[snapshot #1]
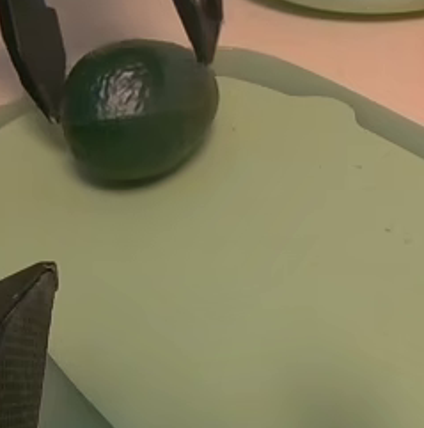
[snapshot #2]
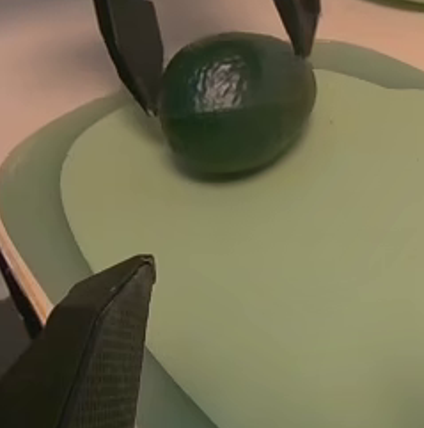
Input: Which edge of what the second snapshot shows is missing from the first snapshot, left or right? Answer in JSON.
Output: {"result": "left"}
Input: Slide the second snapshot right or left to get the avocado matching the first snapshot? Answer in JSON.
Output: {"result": "left"}
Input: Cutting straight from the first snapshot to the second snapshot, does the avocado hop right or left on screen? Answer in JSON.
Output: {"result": "right"}
